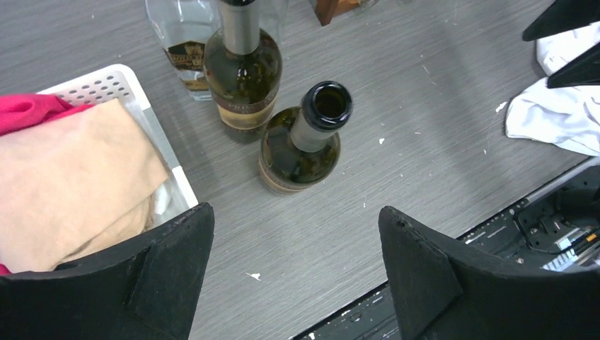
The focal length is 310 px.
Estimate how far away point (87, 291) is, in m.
0.06
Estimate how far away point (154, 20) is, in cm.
26.6
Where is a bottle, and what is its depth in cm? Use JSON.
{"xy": [301, 138], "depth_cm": 21.3}
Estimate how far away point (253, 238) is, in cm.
43.9
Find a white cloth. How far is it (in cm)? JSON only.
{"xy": [552, 115], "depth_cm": 53.0}
